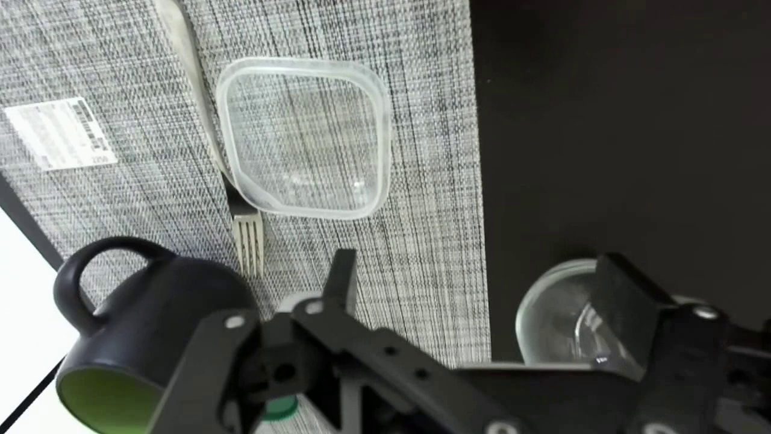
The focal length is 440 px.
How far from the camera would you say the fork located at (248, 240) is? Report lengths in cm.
31.4 cm
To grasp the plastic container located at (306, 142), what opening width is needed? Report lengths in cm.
10.3 cm
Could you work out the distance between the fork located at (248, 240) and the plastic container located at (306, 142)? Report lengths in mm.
91 mm
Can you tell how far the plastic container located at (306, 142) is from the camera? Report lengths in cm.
26.8 cm
